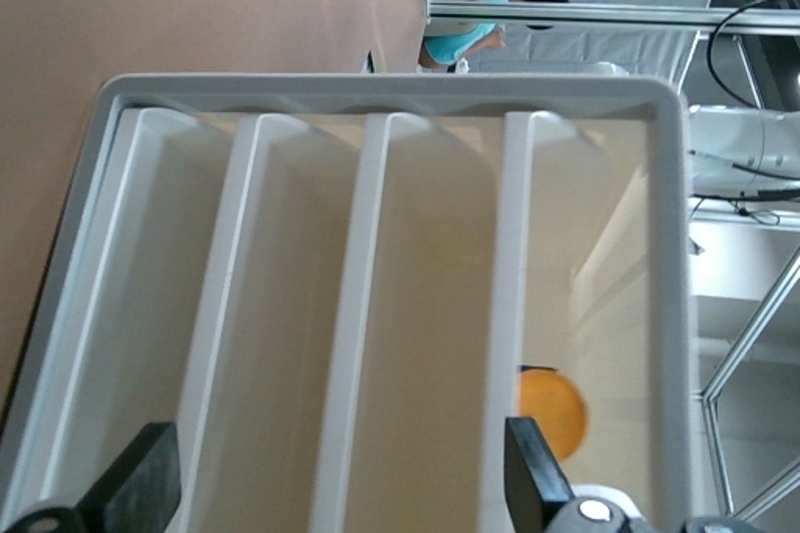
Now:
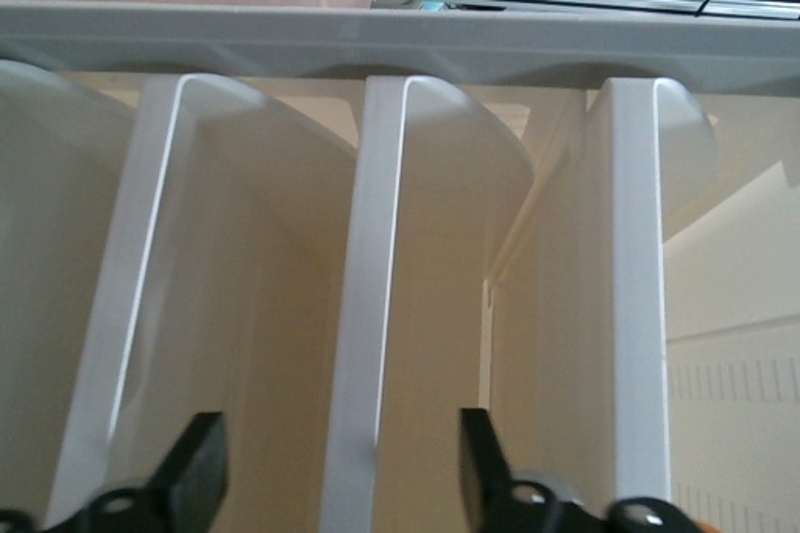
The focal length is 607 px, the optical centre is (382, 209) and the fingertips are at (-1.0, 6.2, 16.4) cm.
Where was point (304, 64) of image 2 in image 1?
[332, 106]
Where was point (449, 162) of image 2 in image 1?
[430, 166]
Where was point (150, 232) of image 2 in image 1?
[239, 224]
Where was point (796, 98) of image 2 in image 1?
[639, 121]
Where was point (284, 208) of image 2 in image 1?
[326, 200]
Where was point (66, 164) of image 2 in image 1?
[188, 172]
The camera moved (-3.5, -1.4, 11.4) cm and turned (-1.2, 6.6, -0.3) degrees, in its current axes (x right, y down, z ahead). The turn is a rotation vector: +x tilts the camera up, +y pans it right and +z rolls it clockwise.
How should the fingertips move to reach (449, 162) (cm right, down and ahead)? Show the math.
In image 1: (430, 166)
Lens distortion: small
Without the rotation = (430, 166) rotated by (1.2, -6.6, 0.3) degrees = (360, 153)
Parallax in x = 360 − 449 = -89 px
Pixels from centre = 360 − 382 = -22 px
Depth = (focal length × move right − pixels from centre × move ahead) ÷ parallax = (607 × (-3.5) − (-22) × 11.4) ÷ (-89) = (-2124.5 − (-250.8)) ÷ (-89) = -1873.7 ÷ (-89) = 21.1 cm
Right of the camera = (x − centre x) × depth ÷ focal length = (449 − 382) × 21.1 ÷ 607 = 2.3 cm
Down from the camera = (y − centre y) × depth ÷ focal length = (162 − 209) × 21.1 ÷ 607 = -1.6 cm
Offset = (right, down, depth) − fingertips = (2.3, -1.6, 21.1) − (-1.0, 6.2, 16.4) = (3.3, -7.8, 4.7) cm
Between the fingers? no
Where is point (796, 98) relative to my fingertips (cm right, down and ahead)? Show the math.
In image 1: (639, 121)
Lens distortion: small
Without the rotation = (639, 121) rotated by (1.2, -6.6, 0.3) degrees = (561, 113)
Parallax in x = 561 − 796 = -235 px
Pixels from centre = 561 − 382 = 179 px
Depth = (focal length × move right − pixels from centre × move ahead) ÷ parallax = (607 × (-3.5) − 179 × 11.4) ÷ (-235) = (-2124.5 − 2040.6) ÷ (-235) = -4165.1 ÷ (-235) = 17.7 cm
Right of the camera = (x − centre x) × depth ÷ focal length = (796 − 382) × 17.7 ÷ 607 = 12.1 cm
Down from the camera = (y − centre y) × depth ÷ focal length = (98 − 209) × 17.7 ÷ 607 = -3.2 cm
Offset = (right, down, depth) − fingertips = (12.1, -3.2, 17.7) − (-1.0, 6.2, 16.4) = (13.1, -9.4, 1.3) cm
Between the fingers? no
